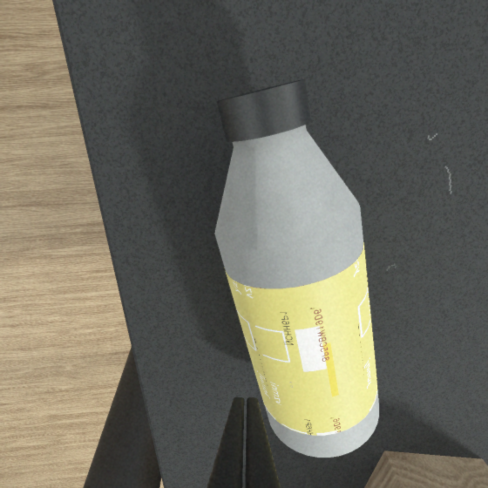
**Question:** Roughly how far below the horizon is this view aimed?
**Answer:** 66°

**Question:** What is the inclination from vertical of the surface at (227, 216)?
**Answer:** 22°

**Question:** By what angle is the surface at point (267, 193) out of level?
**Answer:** 31°

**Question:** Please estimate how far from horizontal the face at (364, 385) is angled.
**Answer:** 37°

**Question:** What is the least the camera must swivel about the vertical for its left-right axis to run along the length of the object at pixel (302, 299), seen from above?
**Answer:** 77°

